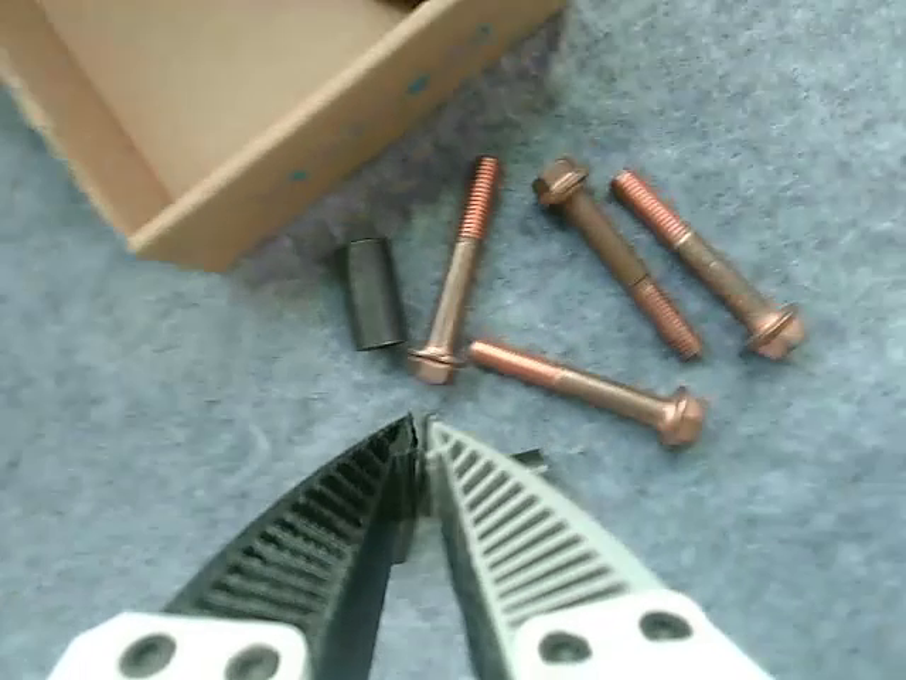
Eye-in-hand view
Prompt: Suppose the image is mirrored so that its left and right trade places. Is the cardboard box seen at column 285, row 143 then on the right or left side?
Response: right

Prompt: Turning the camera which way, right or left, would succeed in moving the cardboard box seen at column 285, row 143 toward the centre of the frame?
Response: left

